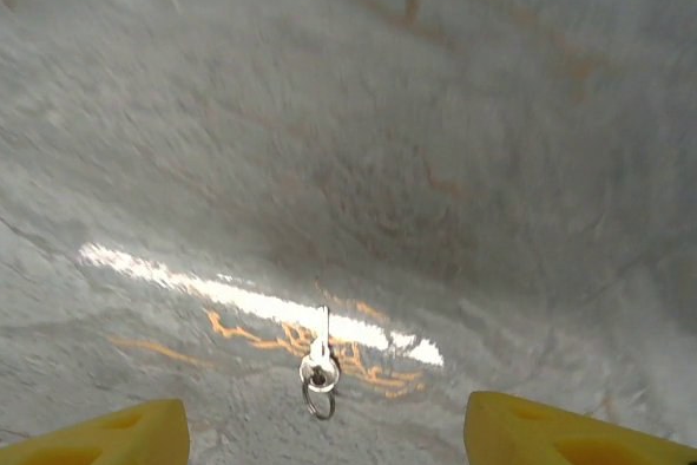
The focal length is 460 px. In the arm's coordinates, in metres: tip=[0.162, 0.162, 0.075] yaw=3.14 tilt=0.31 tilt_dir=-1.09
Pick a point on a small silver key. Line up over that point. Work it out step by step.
Small silver key: pixel (320, 361)
Spot straight below the gripper: (352, 316)
Gap right in the image ≈ -0.011 m
Gap up in the image ≈ -0.017 m
Image right, in the arm's axes = (cos(yaw), sin(yaw)) = (cos(3.14), sin(3.14)) = (-1.000, 0.002)
Image up, in the arm's axes = (-sin(yaw), cos(yaw)) = (-0.002, -1.000)
Move = gap right · image right + gap up · image up = -0.011 · (-1.000, 0.002) + (-0.017) · (-0.002, -1.000) = (0.011, 0.017) m
New position = tip + move = (0.162, 0.162) + (0.011, 0.017) = (0.173, 0.179) m
Distance to move = √(0.011² + 0.017²) = 0.02025 m
Lined up before moving (within 0.02 m)? 0.02025 ≥ 0.02, so no
